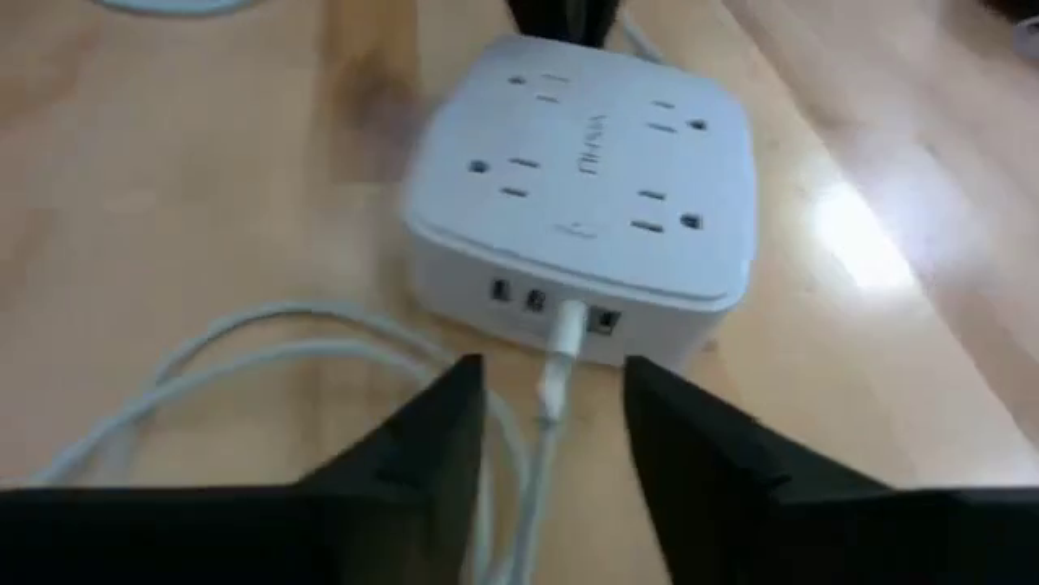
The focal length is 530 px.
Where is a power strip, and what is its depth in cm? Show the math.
Pixel: (578, 202)
Opposite edges: (414, 159), (754, 244)
Size in pixels = √((754 − 414)² + (244 − 159)²) = 350 px
Physical size ≈ 9.6 cm
Distance = focal length × physical size / size in pixels = 530 × 9.6 / 350 = 14.5 cm
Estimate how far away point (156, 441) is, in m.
0.139
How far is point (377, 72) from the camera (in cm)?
24.1
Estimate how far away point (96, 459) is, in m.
0.135
